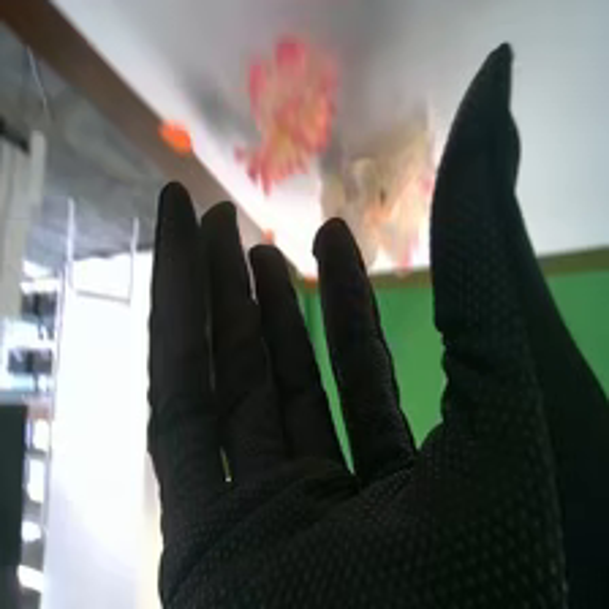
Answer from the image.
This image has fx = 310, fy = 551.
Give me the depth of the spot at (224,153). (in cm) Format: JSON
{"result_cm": 17}
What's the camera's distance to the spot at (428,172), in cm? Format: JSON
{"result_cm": 16}
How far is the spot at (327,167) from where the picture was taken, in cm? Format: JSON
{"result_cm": 18}
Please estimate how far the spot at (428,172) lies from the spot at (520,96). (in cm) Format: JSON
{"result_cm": 4}
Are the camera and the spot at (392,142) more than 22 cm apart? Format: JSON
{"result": false}
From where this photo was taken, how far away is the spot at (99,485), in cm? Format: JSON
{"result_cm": 259}
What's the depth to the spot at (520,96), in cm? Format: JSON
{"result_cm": 13}
